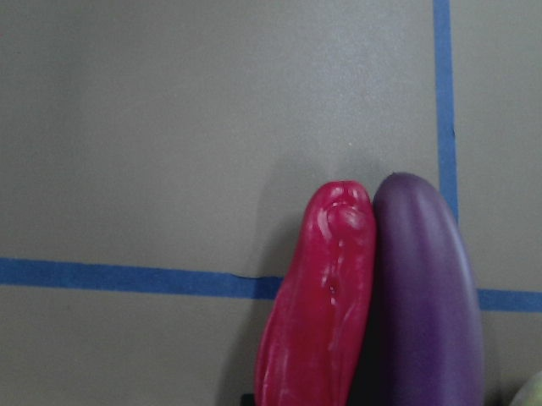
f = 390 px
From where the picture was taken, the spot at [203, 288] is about 16.2 cm away.
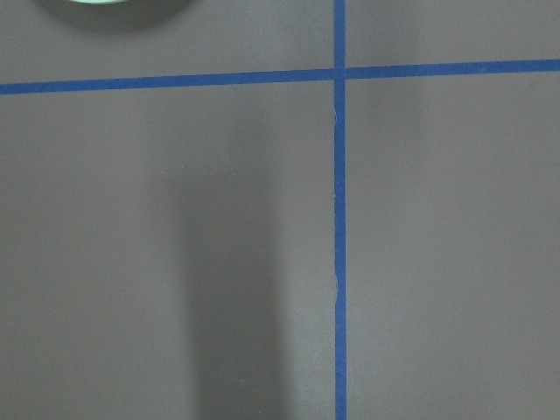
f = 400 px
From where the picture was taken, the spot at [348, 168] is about 37.0 cm away.
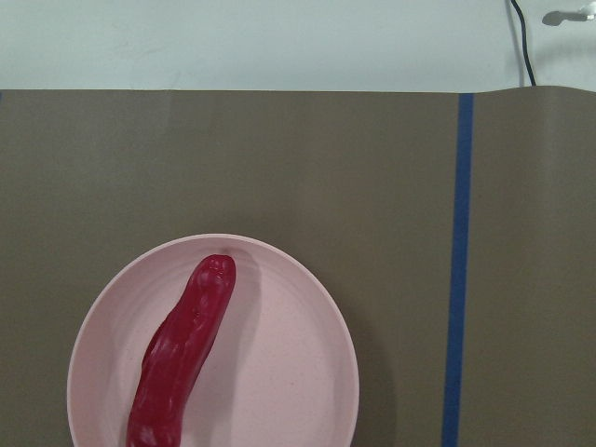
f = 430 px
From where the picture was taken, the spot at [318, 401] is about 28.8 cm away.
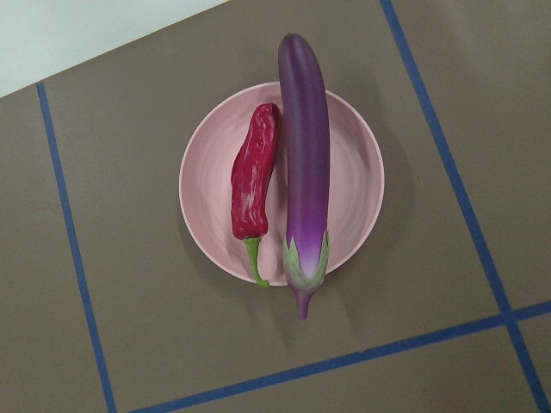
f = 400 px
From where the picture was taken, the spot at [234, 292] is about 40.9 cm away.
